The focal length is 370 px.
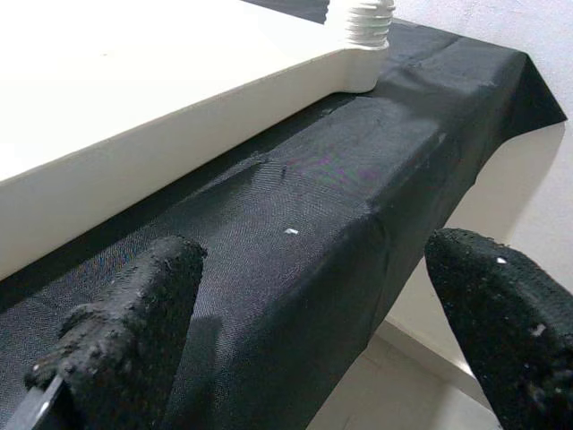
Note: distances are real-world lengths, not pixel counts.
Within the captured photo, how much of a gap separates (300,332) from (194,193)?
8.2 cm

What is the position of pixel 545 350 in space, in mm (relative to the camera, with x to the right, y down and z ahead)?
(43, 24, 62)

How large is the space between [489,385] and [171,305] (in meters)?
0.068

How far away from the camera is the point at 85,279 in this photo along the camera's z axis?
0.426ft

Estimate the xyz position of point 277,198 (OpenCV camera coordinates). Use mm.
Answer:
(-7, -7, 178)

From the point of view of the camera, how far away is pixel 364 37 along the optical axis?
27.1 centimetres

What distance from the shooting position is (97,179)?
141 millimetres

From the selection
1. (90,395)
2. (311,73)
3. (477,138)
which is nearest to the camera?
(90,395)

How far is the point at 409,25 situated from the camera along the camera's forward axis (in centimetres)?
51.8

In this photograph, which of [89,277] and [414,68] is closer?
[89,277]

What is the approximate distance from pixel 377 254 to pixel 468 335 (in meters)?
0.099

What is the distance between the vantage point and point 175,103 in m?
0.173

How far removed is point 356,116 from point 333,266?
0.471 feet

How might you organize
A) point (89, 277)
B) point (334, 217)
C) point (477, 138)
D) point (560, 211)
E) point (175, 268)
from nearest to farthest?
1. point (175, 268)
2. point (89, 277)
3. point (334, 217)
4. point (477, 138)
5. point (560, 211)

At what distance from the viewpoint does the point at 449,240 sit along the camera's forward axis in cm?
9.2

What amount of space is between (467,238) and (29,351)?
129mm

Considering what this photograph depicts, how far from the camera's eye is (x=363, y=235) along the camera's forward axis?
0.171 metres

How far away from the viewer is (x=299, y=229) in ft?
0.525

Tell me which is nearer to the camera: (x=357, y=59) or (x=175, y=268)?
(x=175, y=268)

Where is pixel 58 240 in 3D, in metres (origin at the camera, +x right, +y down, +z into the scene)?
(-0.090, 0.011, 0.138)

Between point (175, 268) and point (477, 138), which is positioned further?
point (477, 138)

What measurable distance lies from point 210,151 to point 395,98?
177 millimetres

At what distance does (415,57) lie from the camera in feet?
1.302
